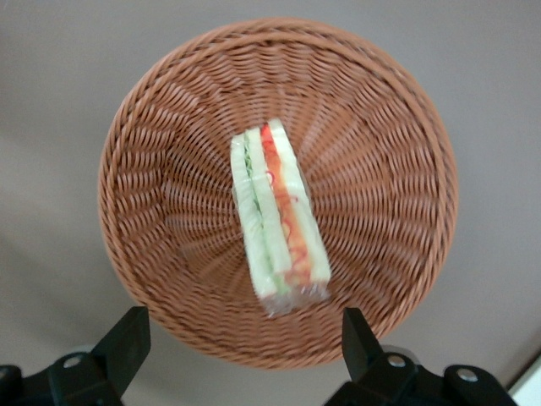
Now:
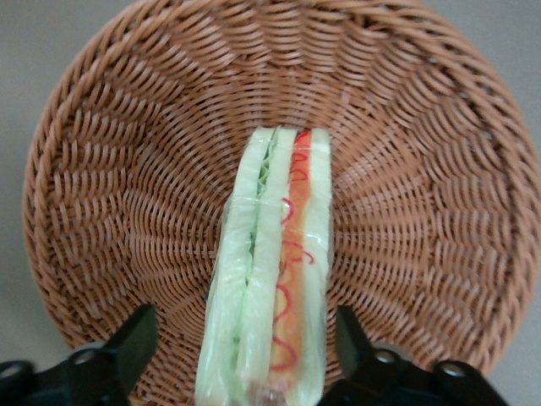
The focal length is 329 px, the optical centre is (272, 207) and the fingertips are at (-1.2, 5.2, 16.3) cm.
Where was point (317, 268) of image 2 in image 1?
[301, 202]
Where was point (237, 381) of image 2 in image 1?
[276, 276]
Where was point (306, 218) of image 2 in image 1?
[284, 177]
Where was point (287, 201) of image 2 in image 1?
[268, 172]
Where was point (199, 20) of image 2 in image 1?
[191, 70]
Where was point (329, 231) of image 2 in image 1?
[301, 178]
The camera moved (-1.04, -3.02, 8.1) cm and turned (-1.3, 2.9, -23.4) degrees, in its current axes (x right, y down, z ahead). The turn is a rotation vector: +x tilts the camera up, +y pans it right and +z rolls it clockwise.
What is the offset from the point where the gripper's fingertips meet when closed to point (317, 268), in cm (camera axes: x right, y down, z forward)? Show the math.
Same point in image 1: (301, 202)
Lens distortion: small
Without the rotation = (301, 202) rotated by (1.3, -2.9, 23.4) degrees = (286, 203)
Shift in y = 203 − 268 = -65 px
Pixels from centre = 203 − 207 = -4 px
Depth = (focal length × move down − pixels from centre × move ahead) ÷ shift = (329 × (-3.02) − (-4) × 8.1) ÷ (-65) = (-993.58 − (-32.4)) ÷ (-65) = -961.18 ÷ (-65) = 14.8 cm
Right of the camera = (x − centre x) × depth ÷ focal length = (317 − 272) × 14.8 ÷ 329 = 2.0 cm
Down from the camera = (y − centre y) × depth ÷ focal length = (268 − 207) × 14.8 ÷ 329 = 2.7 cm
From the fingertips = (right, down, depth) − fingertips = (2.0, 2.7, 14.8) − (-1.2, 5.2, 16.3) = (3.2, -2.5, -1.5) cm
If I closed now, would that point be between the fingertips? no
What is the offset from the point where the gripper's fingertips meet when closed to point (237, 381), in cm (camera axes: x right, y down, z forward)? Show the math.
Same point in image 1: (276, 276)
Lens distortion: small
Without the rotation = (276, 276) rotated by (1.3, -2.9, 23.4) degrees = (234, 261)
Shift in y = 261 − 381 = -120 px
Pixels from centre = 261 − 207 = 54 px
Depth = (focal length × move down − pixels from centre × move ahead) ÷ shift = (329 × (-3.02) − 54 × 8.1) ÷ (-120) = (-993.58 − 437.4) ÷ (-120) = -1430.98 ÷ (-120) = 11.9 cm
Right of the camera = (x − centre x) × depth ÷ focal length = (237 − 272) × 11.9 ÷ 329 = -1.3 cm
Down from the camera = (y − centre y) × depth ÷ focal length = (381 − 207) × 11.9 ÷ 329 = 6.3 cm
From the fingertips = (right, down, depth) − fingertips = (-1.3, 6.3, 11.9) − (-1.2, 5.2, 16.3) = (-0.1, 1.1, -4.4) cm
If I closed now, would that point be between the fingertips? maybe
